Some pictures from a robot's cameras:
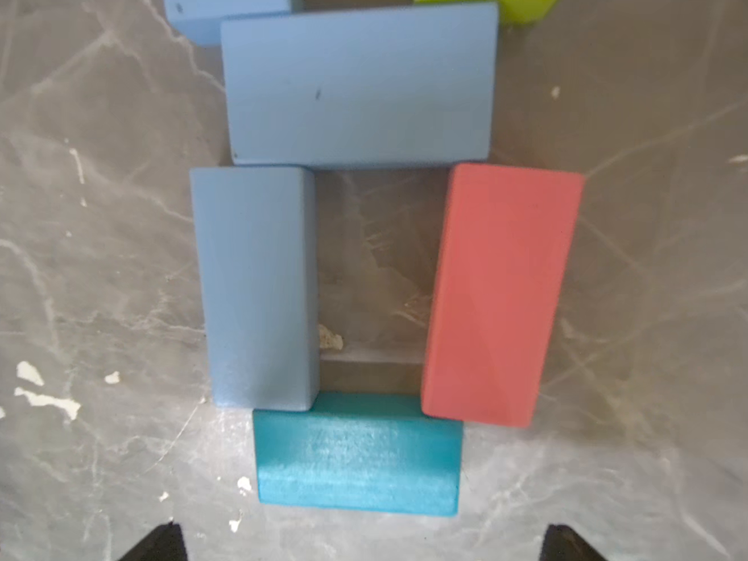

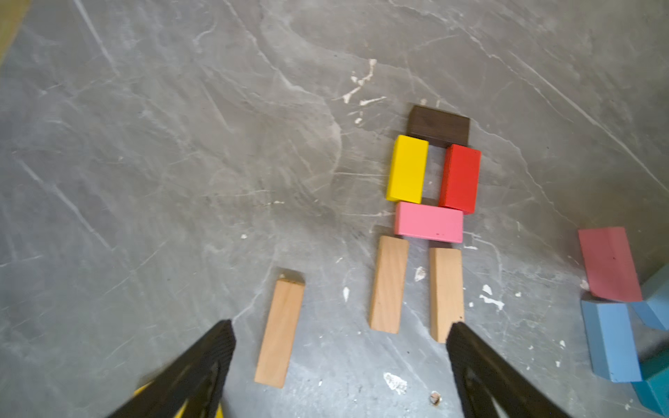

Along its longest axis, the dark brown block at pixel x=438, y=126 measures 2.5 inches.
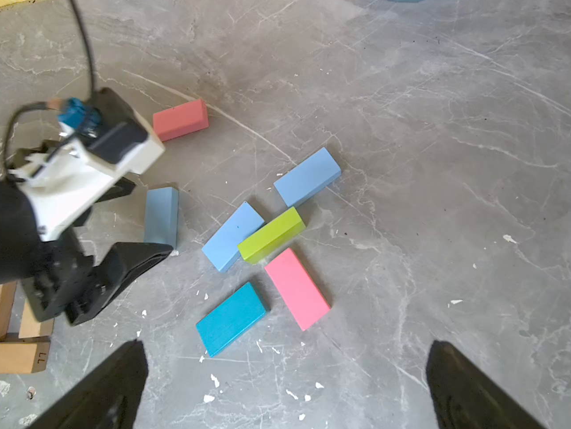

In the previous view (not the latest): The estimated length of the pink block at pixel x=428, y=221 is 2.5 inches.
